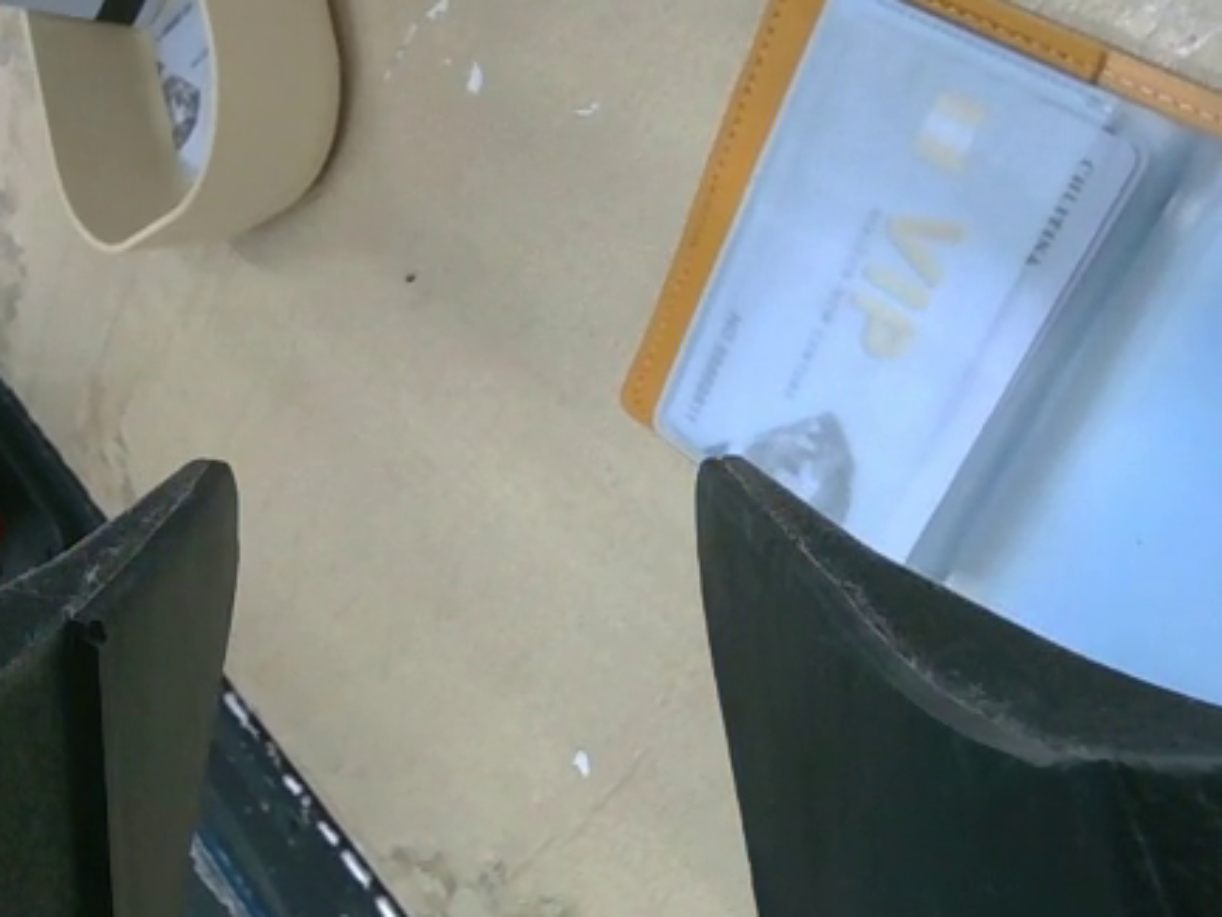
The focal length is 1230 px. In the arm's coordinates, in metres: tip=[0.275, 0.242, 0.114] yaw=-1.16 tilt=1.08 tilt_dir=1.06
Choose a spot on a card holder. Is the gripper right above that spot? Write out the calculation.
Card holder: pixel (1164, 373)
Going straight down, the gripper lands at: (873, 398)
Error right in the picture ~ 0.047 m
Error up in the picture ~ 0.009 m
Picture right, in the arm's axes = (cos(yaw), sin(yaw)) = (cos(-1.16), sin(-1.16)) = (0.399, -0.917)
Picture up, in the arm's axes = (-sin(yaw), cos(yaw)) = (0.917, 0.399)
Move = error right * picture right + error up * picture up = 0.047 * (0.399, -0.917) + 0.009 * (0.917, 0.399) = (0.027, -0.040) m
New position = tip + move = (0.275, 0.242) + (0.027, -0.040) = (0.302, 0.202) m
Length of the move = sqrt(0.027**2 + (-0.040)**2) = 0.048 m
Lined up (within 0.02 m)? 0.048 >= 0.02, so no
